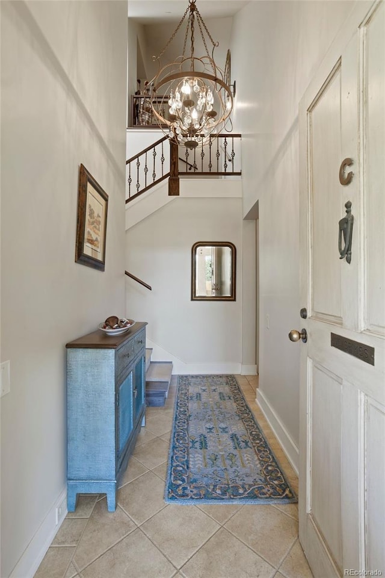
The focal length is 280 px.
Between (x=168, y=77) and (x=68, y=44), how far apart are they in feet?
2.80

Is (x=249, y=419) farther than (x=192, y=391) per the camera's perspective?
No

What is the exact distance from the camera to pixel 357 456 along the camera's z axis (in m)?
0.95

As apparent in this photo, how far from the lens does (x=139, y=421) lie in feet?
8.04

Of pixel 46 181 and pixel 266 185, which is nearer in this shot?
pixel 46 181

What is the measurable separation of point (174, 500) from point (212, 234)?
3.57 metres

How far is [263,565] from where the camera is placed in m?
1.37

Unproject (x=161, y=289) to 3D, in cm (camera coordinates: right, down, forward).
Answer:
(-51, 1, 455)

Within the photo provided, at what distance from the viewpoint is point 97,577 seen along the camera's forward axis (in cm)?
130

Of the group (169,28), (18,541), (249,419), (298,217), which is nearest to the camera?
(18,541)

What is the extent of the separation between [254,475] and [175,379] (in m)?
2.33

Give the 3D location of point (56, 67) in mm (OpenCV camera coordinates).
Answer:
(-748, -1213, 1531)

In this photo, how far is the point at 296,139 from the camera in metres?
2.08

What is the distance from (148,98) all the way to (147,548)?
683cm

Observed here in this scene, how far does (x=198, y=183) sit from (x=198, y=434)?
3.58 meters

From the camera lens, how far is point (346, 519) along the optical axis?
1.00 metres

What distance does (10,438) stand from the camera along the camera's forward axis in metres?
1.16

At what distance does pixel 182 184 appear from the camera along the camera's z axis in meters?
4.48

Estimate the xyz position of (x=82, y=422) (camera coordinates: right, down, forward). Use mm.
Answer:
(-661, 806, 1680)

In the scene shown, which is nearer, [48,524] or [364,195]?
[364,195]

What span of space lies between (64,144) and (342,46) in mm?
1456

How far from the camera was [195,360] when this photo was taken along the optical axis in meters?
4.56

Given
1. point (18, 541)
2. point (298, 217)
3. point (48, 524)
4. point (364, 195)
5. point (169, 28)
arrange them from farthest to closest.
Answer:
point (169, 28), point (298, 217), point (48, 524), point (18, 541), point (364, 195)
